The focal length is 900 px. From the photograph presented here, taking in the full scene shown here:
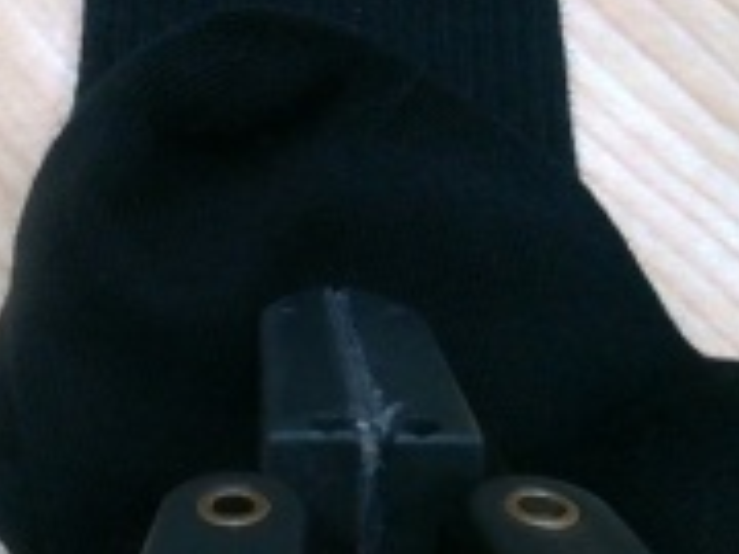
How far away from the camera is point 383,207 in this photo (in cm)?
10.3

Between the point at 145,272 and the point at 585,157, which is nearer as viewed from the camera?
the point at 145,272

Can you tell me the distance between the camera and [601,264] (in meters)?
0.10

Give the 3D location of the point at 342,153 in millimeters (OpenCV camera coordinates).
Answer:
(-4, -14, 107)

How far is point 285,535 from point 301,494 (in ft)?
0.03

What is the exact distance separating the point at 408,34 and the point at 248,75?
0.104 feet

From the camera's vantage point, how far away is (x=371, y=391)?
0.08 metres

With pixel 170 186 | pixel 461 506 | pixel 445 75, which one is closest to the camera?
pixel 461 506

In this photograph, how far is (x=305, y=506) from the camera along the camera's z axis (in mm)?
78

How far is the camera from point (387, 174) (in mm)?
105

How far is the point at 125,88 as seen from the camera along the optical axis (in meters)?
0.10

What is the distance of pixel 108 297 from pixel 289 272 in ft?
0.07

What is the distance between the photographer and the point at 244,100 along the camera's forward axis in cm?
10.5

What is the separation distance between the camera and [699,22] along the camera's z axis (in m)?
0.16

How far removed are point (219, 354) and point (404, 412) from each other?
0.02 m

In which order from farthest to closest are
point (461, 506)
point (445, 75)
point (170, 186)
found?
point (445, 75) → point (170, 186) → point (461, 506)

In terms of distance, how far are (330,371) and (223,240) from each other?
0.02 m

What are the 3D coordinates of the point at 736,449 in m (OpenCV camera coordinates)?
(0.037, 0.018, 0.097)

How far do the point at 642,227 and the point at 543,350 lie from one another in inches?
1.73

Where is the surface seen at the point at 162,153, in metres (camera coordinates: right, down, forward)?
(-0.024, -0.014, 0.101)

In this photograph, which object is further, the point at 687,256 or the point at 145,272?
the point at 687,256

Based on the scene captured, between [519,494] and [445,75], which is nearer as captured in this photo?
[519,494]

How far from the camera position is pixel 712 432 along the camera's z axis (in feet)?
0.32
